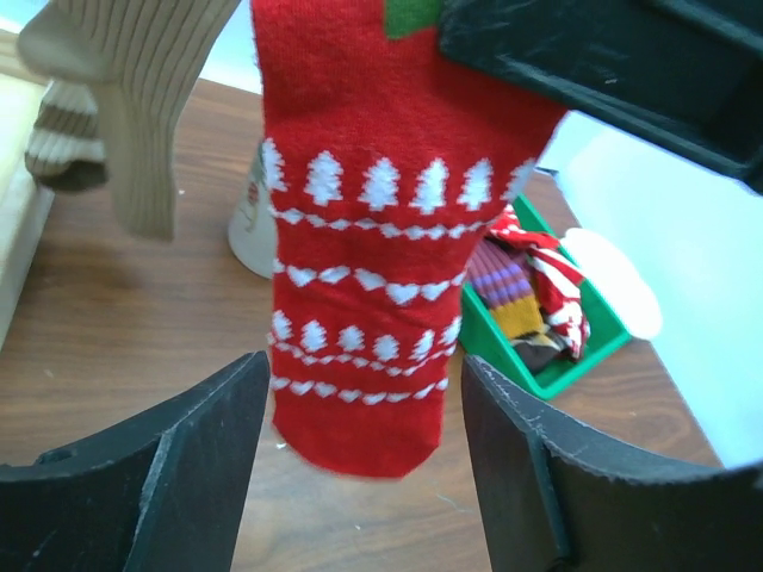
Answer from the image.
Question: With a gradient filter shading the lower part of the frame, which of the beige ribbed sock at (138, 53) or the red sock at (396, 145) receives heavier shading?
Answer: the red sock

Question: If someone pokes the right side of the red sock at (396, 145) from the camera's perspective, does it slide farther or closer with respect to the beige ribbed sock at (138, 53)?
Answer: closer

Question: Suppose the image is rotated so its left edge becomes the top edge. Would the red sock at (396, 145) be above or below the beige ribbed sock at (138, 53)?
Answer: below

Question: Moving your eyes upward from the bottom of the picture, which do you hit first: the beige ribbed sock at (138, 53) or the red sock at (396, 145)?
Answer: the red sock

